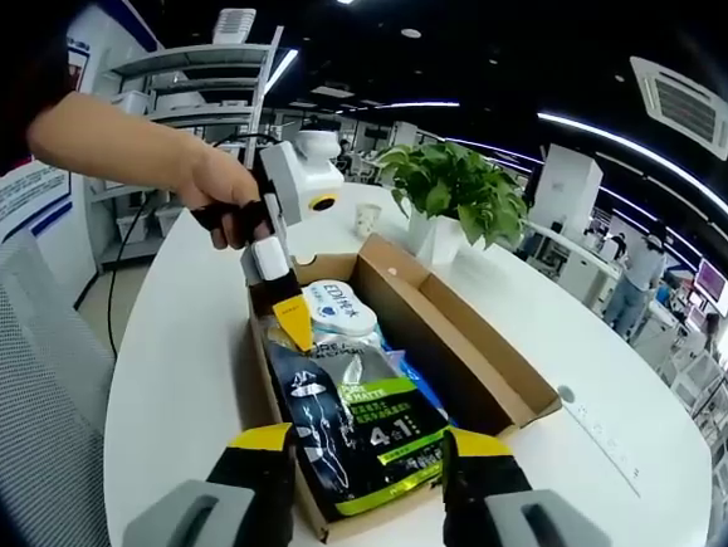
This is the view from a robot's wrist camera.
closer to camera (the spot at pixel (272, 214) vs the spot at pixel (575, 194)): The spot at pixel (272, 214)
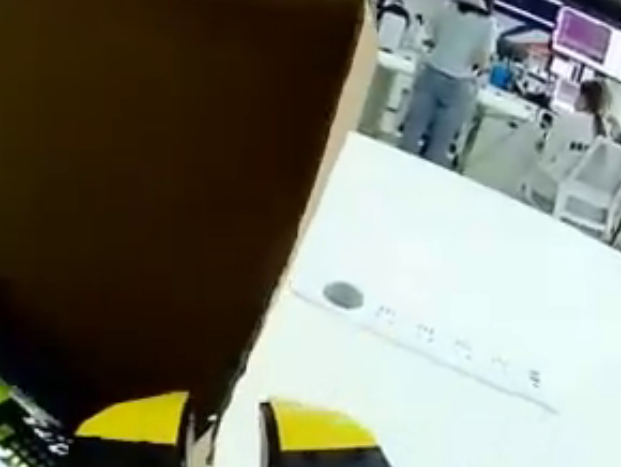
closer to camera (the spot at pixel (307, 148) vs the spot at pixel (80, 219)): The spot at pixel (307, 148)
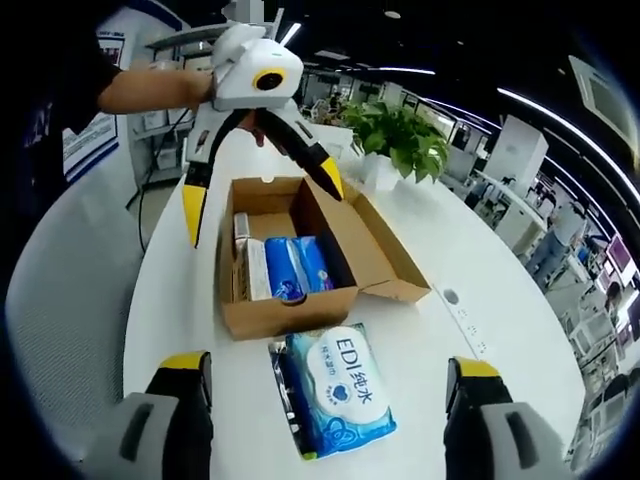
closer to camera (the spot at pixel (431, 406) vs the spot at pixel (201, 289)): The spot at pixel (431, 406)
